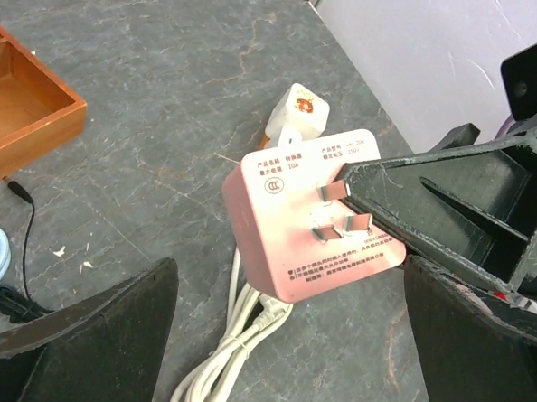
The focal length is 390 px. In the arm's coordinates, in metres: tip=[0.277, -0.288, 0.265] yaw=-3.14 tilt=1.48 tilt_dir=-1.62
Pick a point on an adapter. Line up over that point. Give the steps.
Adapter: at (313, 247)
Going straight down, the gripper lands at: (289, 266)
Gap right in the image ≈ 0.007 m
Gap up in the image ≈ 0.007 m
Image right, in the arm's axes = (cos(yaw), sin(yaw)) = (cos(-3.14), sin(-3.14)) = (-1.000, -0.002)
Image up, in the arm's axes = (-sin(yaw), cos(yaw)) = (0.002, -1.000)
Move = gap right × image right + gap up × image up = 0.007 × (-1.000, -0.002) + 0.007 × (0.002, -1.000) = (-0.007, -0.007) m
Goal = tip + move = (0.277, -0.288) + (-0.007, -0.007) = (0.270, -0.295) m
Distance to move = √((-0.007)² + (-0.007)²) = 0.010 m
Lined up before the move (within 0.02 m)? 0.010 < 0.02, so yes
